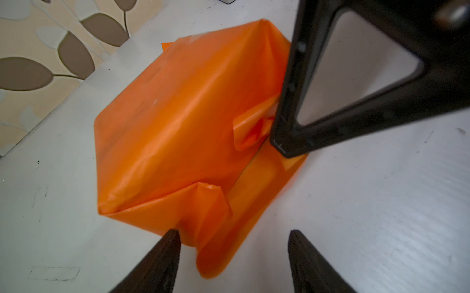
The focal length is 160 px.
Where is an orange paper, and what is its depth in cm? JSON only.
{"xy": [190, 174], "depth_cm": 10.2}
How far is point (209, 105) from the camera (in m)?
0.097
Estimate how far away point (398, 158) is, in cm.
13.0
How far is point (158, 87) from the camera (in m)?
0.118
